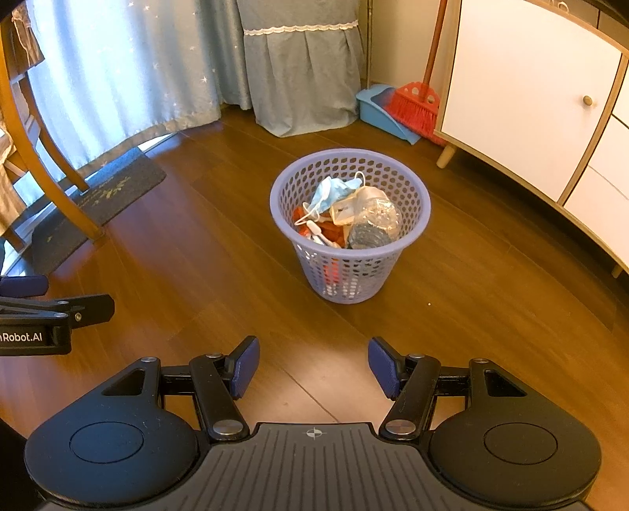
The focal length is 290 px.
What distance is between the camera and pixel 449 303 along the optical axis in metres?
0.541

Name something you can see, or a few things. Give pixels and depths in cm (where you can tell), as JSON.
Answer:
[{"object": "blue face mask", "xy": [329, 191], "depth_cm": 44.8}, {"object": "round lilac perforated plastic basket", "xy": [291, 220]}]

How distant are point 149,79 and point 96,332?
0.842 meters

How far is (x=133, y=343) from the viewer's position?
540 mm

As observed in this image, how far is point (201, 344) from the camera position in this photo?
21.02 inches

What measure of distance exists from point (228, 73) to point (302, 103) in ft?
1.132

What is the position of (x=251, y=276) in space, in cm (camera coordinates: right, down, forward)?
(-11.8, 0.3, 61.0)

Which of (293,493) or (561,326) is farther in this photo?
(561,326)

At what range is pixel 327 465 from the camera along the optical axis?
46 millimetres

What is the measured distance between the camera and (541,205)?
2.225 ft

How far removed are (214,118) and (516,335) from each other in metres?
1.128

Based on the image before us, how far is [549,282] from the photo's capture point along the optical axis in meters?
0.540

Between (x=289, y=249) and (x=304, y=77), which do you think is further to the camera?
(x=304, y=77)

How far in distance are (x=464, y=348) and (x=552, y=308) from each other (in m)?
0.269

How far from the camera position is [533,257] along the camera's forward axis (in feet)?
1.909

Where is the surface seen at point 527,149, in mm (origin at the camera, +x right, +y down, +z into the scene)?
(486, -278, 490)

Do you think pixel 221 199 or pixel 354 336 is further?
pixel 221 199

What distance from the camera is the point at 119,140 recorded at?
0.856 metres
